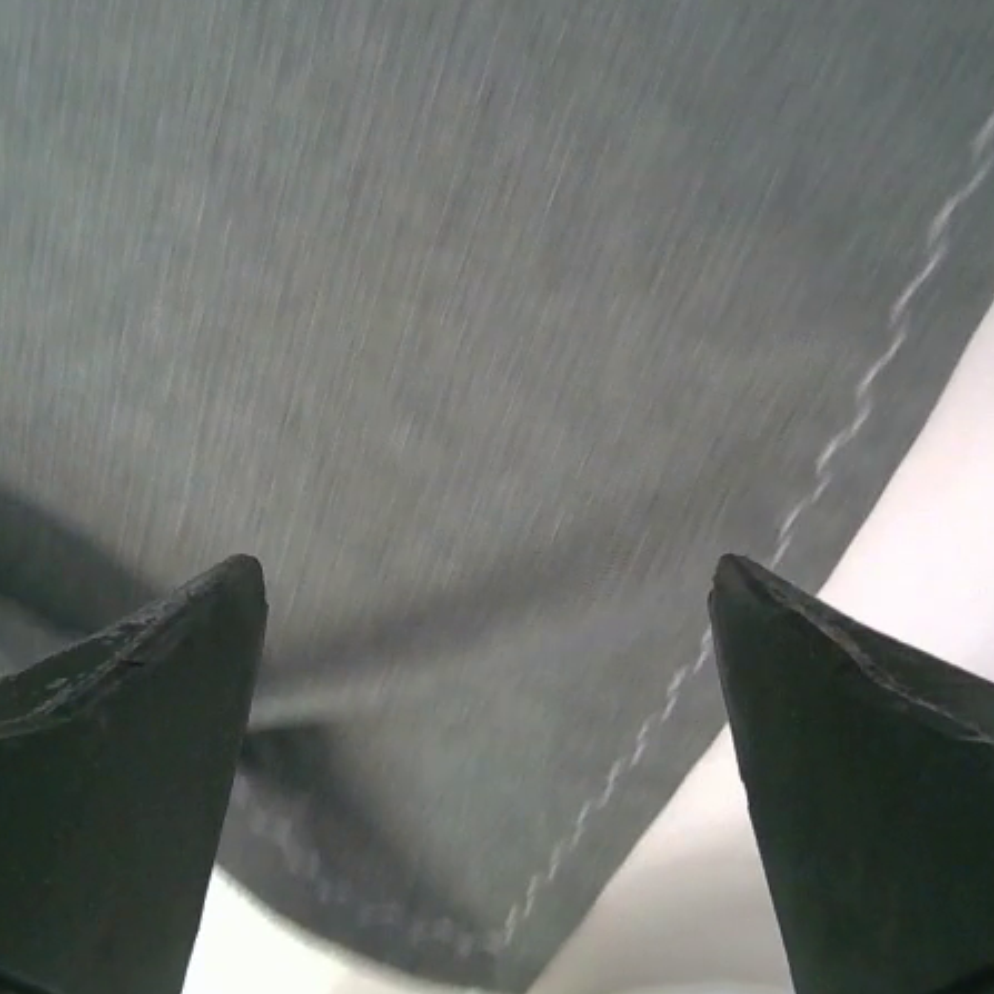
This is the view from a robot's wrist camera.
end effector lateral offset to the grey cloth near x=452, y=279 - left: 1 centimeter
the grey cloth near x=452, y=279 approach-axis distance ahead of gripper - 11 centimeters
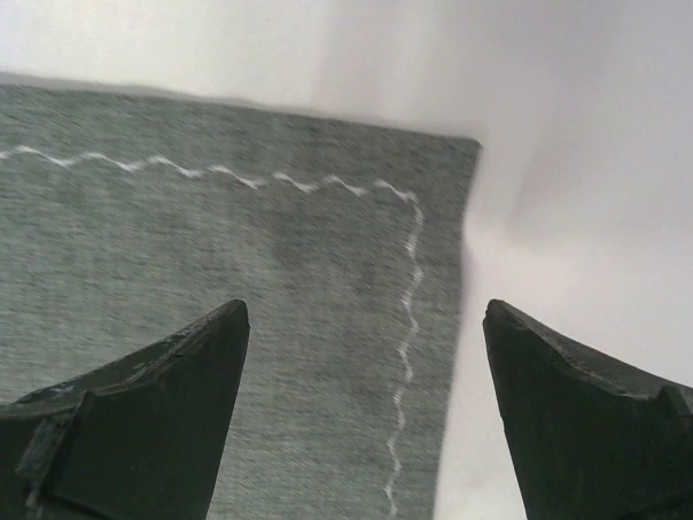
end effector lateral offset to the grey cloth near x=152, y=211 - left: 8 centimeters
the grey cloth approach-axis distance ahead of gripper - 4 centimeters
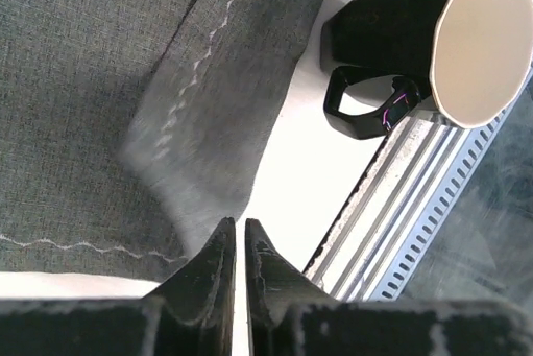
end effector lateral offset to the grey cloth near x=46, y=27 - left: 10 centimeters
the grey cloth near x=46, y=27 approach-axis distance ahead of gripper - 12 centimeters
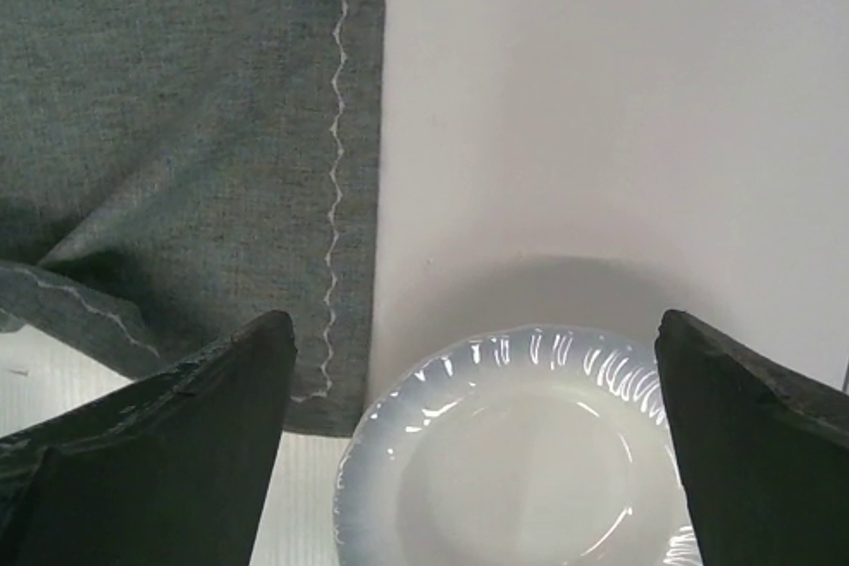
end effector lateral offset to the grey cloth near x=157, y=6 - left: 15 centimeters
the grey cloth approach-axis distance ahead of gripper - 21 centimeters
